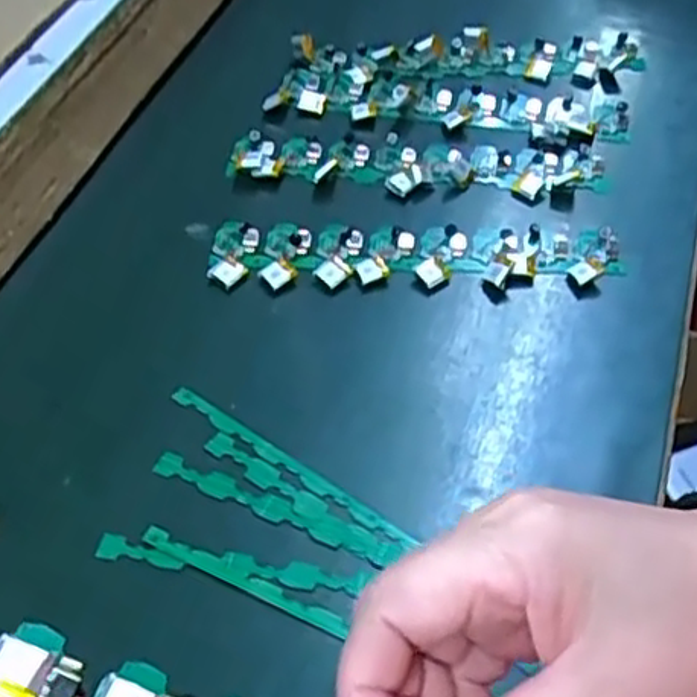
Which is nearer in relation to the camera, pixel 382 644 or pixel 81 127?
pixel 382 644

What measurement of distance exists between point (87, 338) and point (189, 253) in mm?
72

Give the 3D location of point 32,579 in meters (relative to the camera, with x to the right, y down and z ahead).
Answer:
(-0.130, 0.096, 0.382)

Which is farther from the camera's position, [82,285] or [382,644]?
[82,285]

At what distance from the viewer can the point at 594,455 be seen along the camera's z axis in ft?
1.344

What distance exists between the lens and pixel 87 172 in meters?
0.547

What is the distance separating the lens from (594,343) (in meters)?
0.451

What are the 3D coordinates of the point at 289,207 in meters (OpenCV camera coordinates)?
(-0.033, -0.080, 0.535)

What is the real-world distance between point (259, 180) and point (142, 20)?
0.119 meters

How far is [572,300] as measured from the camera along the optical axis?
47.4 cm

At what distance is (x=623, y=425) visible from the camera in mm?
419

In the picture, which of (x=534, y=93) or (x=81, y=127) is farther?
(x=534, y=93)

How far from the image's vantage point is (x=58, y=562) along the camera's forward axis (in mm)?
387

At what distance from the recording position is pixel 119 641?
0.359 m

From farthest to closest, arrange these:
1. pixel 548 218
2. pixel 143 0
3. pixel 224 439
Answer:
pixel 143 0
pixel 548 218
pixel 224 439

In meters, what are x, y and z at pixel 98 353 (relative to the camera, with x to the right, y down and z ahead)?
(-0.127, 0.004, 0.476)

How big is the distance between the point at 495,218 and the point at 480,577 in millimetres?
326

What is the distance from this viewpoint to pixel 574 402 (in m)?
0.432

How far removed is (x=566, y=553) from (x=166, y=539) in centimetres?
21.5

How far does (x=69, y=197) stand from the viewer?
533mm

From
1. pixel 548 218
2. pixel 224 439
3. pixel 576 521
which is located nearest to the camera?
pixel 576 521

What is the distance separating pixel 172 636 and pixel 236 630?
25 millimetres

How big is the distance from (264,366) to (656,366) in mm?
193
